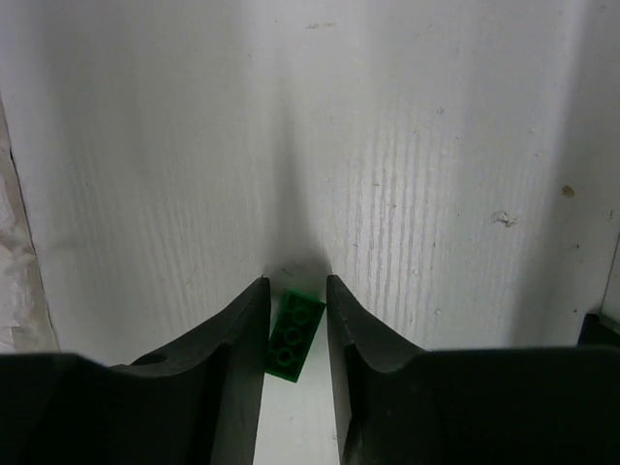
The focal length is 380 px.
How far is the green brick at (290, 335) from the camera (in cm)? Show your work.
Real size ≈ 3.3 cm
Endpoints: (276, 375), (305, 296)
Apparent size = sqrt((305 - 276)^2 + (375 - 296)^2) = 84 px
Depth = focal length * real size / apparent size = 380 * 3.3 / 84 = 14.9 cm
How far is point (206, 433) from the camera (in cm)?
6.2
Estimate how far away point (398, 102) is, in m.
0.14
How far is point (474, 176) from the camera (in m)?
0.15
